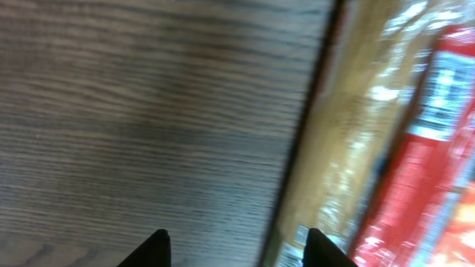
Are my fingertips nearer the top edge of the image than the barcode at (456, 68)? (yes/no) no
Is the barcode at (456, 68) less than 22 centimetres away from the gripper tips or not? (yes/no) yes
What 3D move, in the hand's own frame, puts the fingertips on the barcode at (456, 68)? 8.6 centimetres right; 5.4 centimetres up; 3.6 centimetres forward
